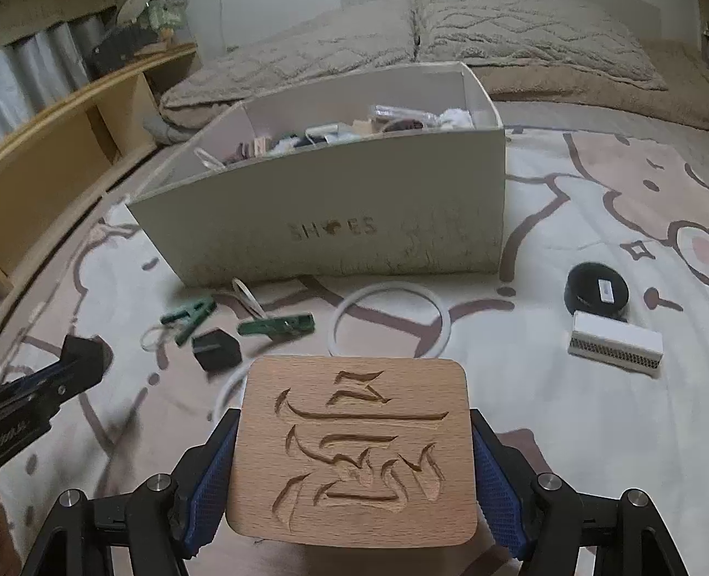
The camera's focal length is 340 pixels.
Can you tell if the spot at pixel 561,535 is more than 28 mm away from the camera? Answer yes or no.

yes

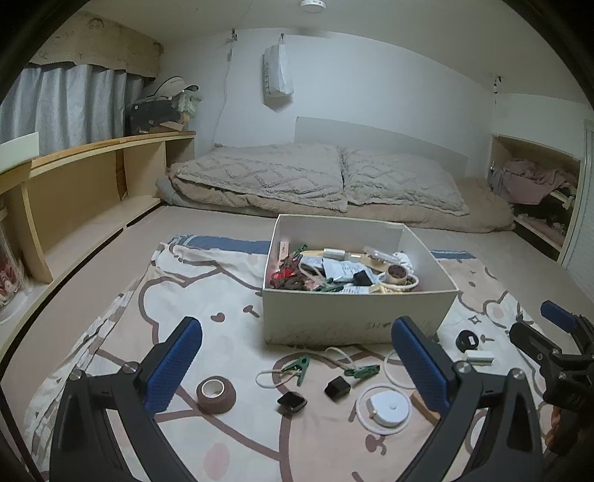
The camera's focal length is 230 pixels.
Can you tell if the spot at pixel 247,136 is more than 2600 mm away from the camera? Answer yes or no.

no

